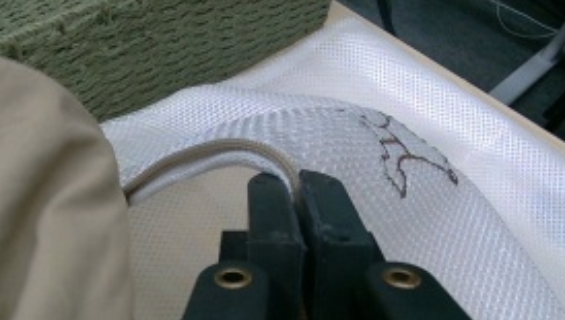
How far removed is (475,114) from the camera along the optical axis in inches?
15.82

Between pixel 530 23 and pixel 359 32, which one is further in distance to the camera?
pixel 530 23

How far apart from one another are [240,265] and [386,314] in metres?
0.025

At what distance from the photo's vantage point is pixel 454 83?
16.80 inches

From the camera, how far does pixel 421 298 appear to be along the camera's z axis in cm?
6.7

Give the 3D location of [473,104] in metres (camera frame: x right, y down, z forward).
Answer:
(0.167, -0.048, 0.408)

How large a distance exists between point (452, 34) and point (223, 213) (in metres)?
1.510

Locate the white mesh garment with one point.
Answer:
[475, 242]

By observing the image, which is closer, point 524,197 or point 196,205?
point 196,205

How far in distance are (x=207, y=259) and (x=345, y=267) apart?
0.220 metres

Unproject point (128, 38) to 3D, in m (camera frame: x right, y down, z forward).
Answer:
(-0.099, -0.078, 0.284)

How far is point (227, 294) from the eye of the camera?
0.068 metres

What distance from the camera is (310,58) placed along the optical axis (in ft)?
1.409

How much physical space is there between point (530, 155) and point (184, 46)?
0.290 meters

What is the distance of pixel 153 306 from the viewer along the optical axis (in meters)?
0.258

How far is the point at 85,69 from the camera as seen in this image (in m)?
0.273

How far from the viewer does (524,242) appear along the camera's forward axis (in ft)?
1.083

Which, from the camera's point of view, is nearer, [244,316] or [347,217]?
[244,316]
